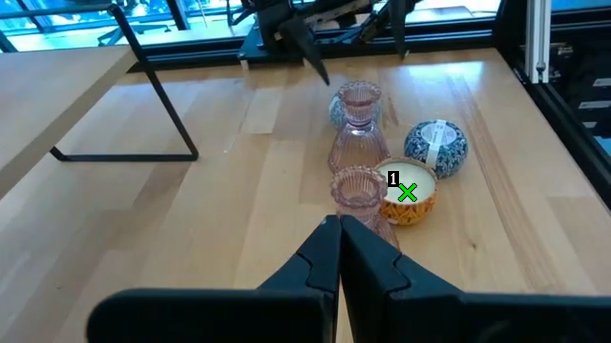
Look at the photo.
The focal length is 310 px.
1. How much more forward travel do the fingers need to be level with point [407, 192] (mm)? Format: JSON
{"value_mm": 154}
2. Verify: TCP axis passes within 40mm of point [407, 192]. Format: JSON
{"value": false}
